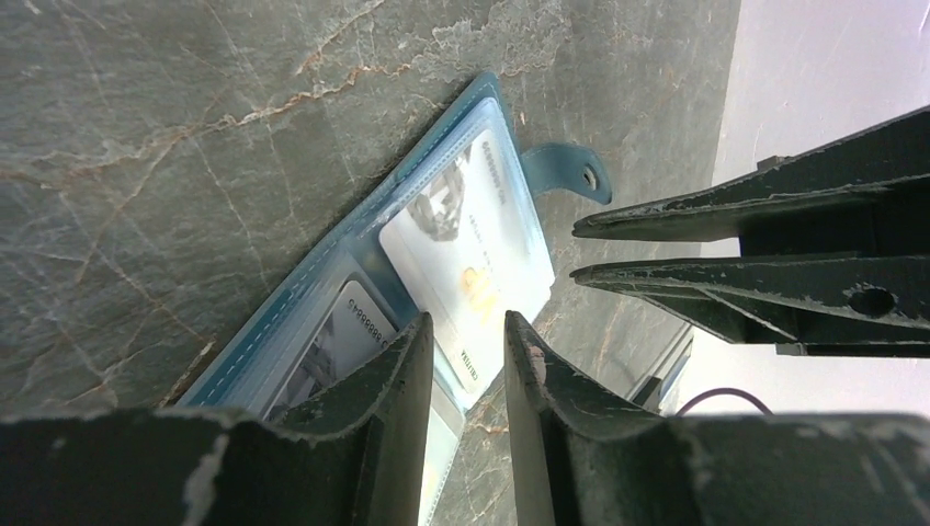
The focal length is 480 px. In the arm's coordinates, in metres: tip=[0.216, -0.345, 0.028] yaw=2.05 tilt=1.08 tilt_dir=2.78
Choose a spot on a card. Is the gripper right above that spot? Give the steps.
Card: at (356, 331)
Going straight down, the gripper lands at: (417, 311)
Gap right in the image ≈ -0.037 m
Gap up in the image ≈ 0.008 m (measured in the arm's xy plane; from this camera angle, the point appears below the landing spot)
Image right, in the arm's axes = (cos(yaw), sin(yaw)) = (cos(2.05), sin(2.05)) = (-0.461, 0.887)
Image up, in the arm's axes = (-sin(yaw), cos(yaw)) = (-0.887, -0.461)
Move = gap right * image right + gap up * image up = -0.037 * (-0.461, 0.887) + 0.008 * (-0.887, -0.461) = (0.010, -0.037) m
Goal = tip + move = (0.216, -0.345) + (0.010, -0.037) = (0.226, -0.382) m
Distance to move = sqrt(0.010^2 + (-0.037)^2) = 0.038 m
Lined up (within 0.02 m)? 0.038 >= 0.02, so no
